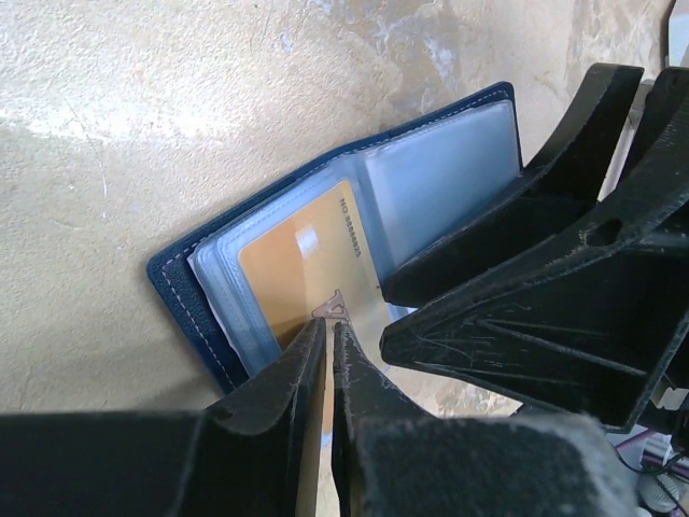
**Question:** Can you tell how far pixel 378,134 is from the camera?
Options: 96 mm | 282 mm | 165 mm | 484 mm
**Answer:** 165 mm

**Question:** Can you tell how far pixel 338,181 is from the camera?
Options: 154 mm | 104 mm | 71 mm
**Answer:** 154 mm

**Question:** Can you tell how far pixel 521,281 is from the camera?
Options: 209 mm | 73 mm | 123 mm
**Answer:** 123 mm

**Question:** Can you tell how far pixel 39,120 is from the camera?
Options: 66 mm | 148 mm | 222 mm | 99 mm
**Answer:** 99 mm

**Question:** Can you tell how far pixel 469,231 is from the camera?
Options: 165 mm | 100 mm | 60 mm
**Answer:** 165 mm

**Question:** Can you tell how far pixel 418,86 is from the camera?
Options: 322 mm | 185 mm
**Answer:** 185 mm

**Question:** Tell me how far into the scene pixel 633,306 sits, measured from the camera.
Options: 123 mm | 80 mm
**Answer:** 123 mm

